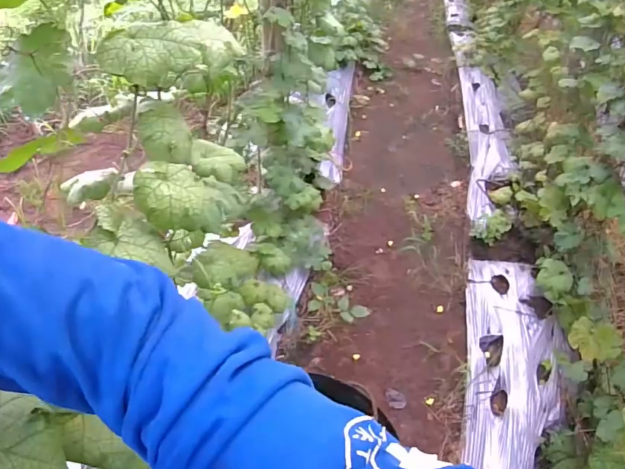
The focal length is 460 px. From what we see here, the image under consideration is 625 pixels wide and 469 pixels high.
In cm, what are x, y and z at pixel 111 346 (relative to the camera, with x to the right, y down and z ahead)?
(-8.4, 4.8, 17.6)

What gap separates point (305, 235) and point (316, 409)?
1605 millimetres

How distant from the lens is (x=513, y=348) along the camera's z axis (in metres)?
1.699

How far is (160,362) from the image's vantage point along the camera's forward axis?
0.183 m

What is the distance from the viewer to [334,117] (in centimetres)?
259.3

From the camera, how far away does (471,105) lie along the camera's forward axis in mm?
2917

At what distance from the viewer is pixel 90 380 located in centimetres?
17.7

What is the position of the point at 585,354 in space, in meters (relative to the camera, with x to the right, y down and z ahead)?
(1.153, 0.459, 1.582)

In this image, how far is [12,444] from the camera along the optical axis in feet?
1.064

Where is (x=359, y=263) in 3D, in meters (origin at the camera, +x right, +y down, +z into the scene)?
(0.209, 0.122, 1.998)

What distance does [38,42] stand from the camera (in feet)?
1.797

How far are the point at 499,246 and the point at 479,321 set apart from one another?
42.1 cm

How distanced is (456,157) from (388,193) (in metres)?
0.609

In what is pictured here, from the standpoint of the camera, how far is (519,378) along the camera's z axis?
161.0 cm

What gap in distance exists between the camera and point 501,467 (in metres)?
1.381
